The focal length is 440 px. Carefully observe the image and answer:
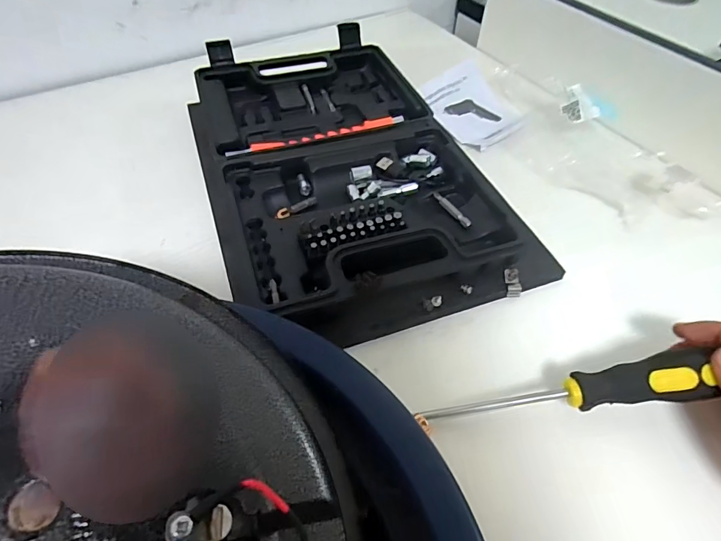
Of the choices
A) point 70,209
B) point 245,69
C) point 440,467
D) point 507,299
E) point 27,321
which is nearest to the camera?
point 27,321

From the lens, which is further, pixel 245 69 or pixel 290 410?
pixel 245 69

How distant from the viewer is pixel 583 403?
0.858ft

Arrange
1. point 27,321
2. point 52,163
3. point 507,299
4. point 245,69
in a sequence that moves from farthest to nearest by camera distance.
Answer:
point 245,69, point 52,163, point 507,299, point 27,321

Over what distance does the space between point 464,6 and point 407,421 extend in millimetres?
740

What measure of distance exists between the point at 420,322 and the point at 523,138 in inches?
10.58

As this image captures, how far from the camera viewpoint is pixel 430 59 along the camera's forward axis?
0.643 m

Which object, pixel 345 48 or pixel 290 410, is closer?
pixel 290 410

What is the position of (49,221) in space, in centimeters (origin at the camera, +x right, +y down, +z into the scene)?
(-26.2, -4.2, 37.1)

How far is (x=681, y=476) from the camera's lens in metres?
0.261

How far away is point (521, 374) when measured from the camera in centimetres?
30.1

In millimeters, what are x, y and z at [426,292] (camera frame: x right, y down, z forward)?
(48, 16, 320)

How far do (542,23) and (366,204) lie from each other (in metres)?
0.356

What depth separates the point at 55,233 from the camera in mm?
359

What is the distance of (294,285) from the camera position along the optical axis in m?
0.307

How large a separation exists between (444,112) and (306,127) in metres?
0.151

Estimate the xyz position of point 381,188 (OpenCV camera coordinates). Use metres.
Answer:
(0.018, -0.070, 0.378)

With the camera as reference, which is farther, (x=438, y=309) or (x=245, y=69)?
(x=245, y=69)

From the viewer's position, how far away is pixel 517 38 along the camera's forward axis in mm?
541

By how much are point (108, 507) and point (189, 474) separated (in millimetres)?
25

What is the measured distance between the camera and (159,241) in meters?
0.359

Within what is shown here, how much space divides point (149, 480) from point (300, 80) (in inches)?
16.99

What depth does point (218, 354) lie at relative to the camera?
173mm
